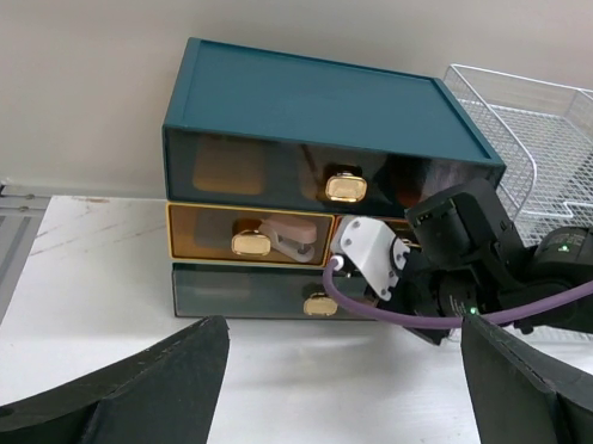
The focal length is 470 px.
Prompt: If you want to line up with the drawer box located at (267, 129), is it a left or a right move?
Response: Left.

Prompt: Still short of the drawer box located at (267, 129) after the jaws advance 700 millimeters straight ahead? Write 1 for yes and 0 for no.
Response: 0

